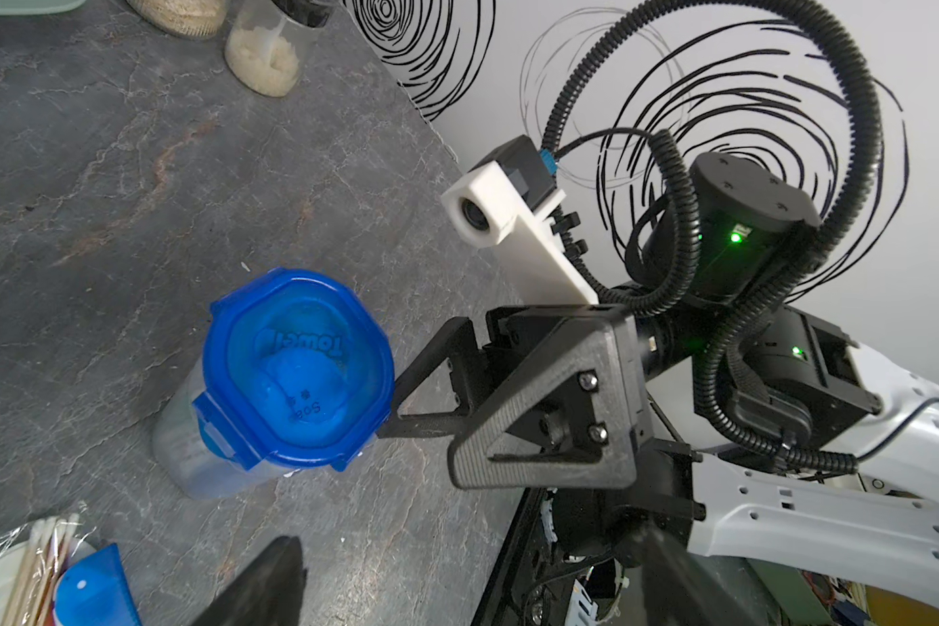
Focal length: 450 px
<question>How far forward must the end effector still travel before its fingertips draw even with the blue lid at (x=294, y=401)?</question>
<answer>90 mm forward.</answer>
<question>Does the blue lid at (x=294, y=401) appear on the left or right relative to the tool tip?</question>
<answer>Left, judging by the image.</answer>
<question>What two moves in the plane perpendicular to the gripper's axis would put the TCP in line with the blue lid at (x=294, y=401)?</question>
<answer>It's 74 mm left and 37 mm down.</answer>
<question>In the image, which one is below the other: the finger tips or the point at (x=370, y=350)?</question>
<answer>In the image, the finger tips are below the point at (x=370, y=350).</answer>
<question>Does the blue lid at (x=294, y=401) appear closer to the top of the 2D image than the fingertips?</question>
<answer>Yes.</answer>
